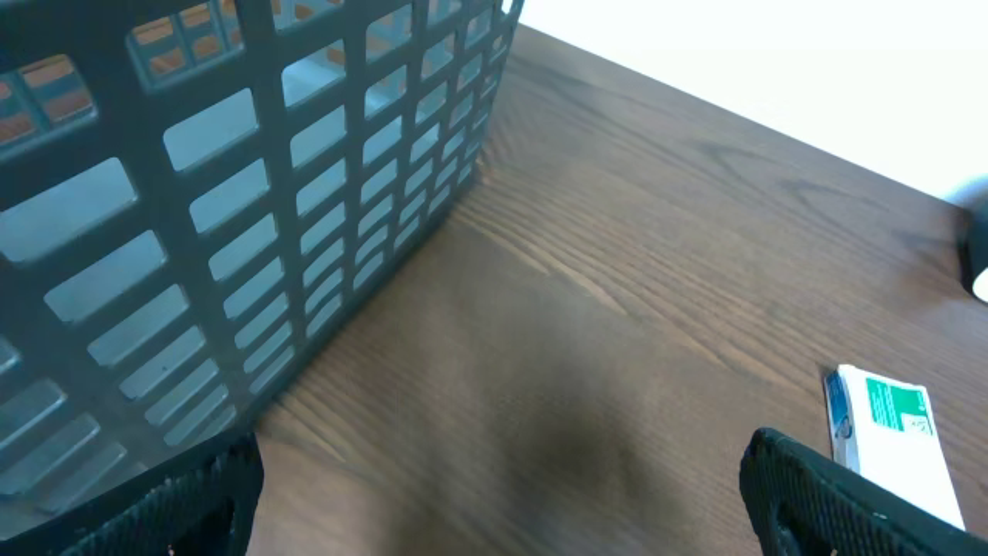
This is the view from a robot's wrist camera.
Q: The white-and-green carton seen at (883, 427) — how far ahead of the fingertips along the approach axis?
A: ~158 mm
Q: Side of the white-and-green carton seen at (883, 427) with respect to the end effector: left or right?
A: Right
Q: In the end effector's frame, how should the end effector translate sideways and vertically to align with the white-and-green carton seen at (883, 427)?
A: Right by 231 mm; down by 138 mm
